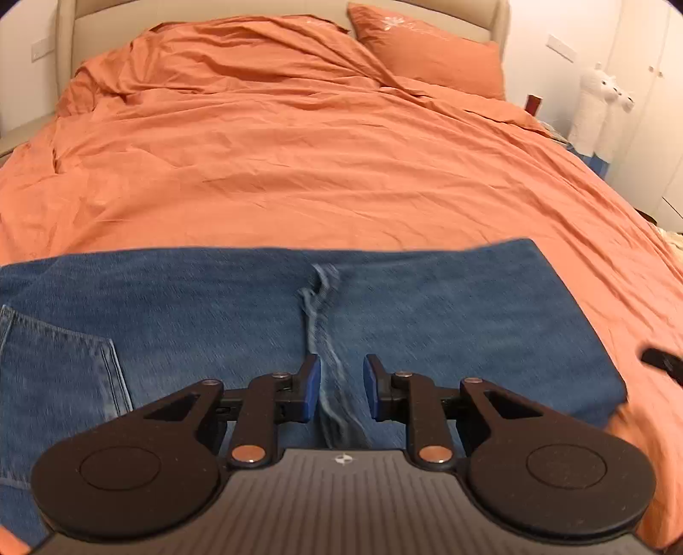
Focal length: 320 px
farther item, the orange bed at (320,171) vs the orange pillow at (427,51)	the orange pillow
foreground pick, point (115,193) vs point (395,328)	point (395,328)
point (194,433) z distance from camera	0.07 m
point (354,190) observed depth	0.40 m
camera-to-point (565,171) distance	0.62 m
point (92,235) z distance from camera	0.28 m
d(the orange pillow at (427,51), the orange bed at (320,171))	0.93 m
